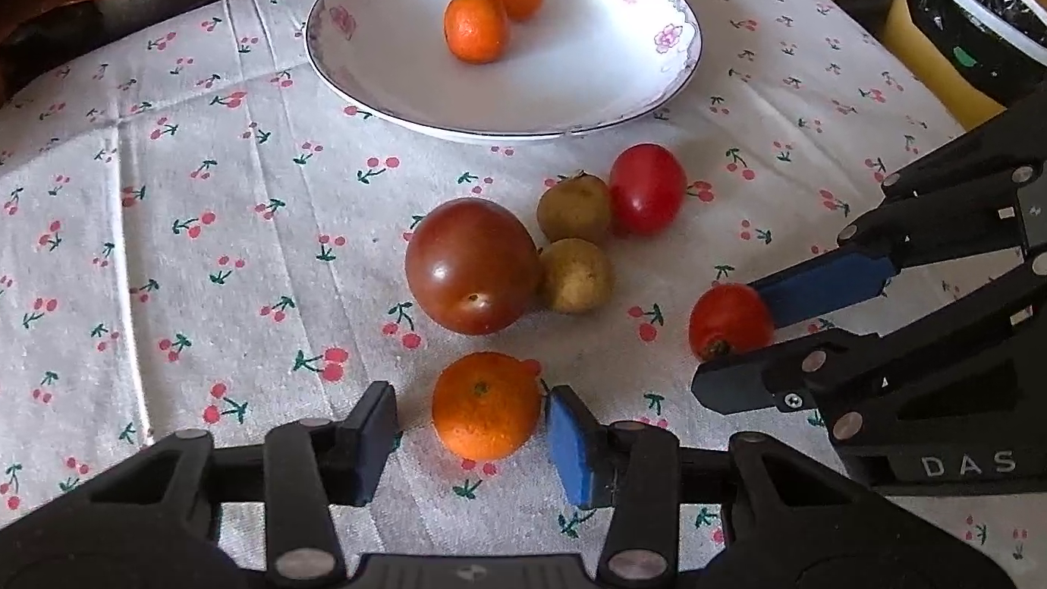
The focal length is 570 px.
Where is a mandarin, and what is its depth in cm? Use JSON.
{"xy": [487, 405], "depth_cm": 14.7}
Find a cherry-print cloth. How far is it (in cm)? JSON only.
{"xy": [86, 231], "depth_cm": 20.9}
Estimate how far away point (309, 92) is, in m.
0.26
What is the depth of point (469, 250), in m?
0.16
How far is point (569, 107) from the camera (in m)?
0.24
